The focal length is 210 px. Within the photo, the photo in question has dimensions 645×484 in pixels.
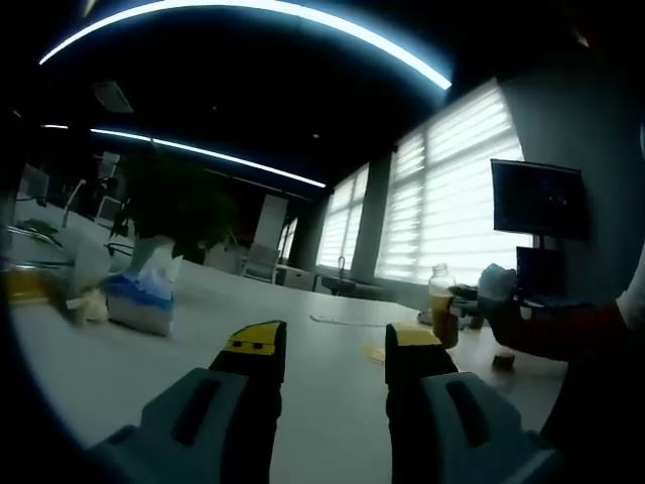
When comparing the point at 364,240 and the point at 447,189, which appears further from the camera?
the point at 364,240

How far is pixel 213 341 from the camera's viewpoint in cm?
29.3

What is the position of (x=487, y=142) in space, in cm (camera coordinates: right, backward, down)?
(134.7, -133.3, -76.5)

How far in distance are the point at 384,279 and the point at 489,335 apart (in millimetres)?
1751

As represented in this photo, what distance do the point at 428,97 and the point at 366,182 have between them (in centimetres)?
173.0

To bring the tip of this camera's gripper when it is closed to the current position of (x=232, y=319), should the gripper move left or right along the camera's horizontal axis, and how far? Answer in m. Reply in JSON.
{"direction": "left", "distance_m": 0.225}

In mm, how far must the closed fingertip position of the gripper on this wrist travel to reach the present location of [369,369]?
279

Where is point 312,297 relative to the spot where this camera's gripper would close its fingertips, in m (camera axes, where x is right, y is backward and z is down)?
(-0.078, -0.867, 0.265)

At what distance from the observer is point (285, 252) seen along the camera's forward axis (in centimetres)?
527.1

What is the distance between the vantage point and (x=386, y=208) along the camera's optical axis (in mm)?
2647

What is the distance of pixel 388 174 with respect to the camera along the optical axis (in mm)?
2778

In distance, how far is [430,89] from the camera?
193.0cm

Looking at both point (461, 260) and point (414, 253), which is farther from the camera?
point (414, 253)

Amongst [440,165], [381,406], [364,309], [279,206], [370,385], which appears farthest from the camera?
[279,206]

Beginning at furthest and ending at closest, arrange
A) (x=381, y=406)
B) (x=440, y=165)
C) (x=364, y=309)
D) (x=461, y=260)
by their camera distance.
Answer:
1. (x=440, y=165)
2. (x=461, y=260)
3. (x=364, y=309)
4. (x=381, y=406)

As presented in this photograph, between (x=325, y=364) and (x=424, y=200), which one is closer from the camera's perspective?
(x=325, y=364)

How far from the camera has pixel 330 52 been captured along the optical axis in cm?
178.0

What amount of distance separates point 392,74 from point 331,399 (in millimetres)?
2756

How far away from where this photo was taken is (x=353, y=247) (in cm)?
324.4

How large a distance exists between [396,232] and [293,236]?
11.159 ft

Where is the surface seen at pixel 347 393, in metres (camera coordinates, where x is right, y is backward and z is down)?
(0.024, -0.229, 0.219)

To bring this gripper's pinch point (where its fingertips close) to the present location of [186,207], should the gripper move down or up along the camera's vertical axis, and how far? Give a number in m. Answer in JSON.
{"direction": "up", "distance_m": 0.102}

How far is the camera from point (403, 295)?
1.930 meters

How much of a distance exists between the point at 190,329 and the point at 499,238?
1680 mm

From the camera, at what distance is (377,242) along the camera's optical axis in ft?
8.642

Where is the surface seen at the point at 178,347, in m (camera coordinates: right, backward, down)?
(-0.221, -0.220, 0.169)

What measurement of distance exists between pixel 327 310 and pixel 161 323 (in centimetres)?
63.6
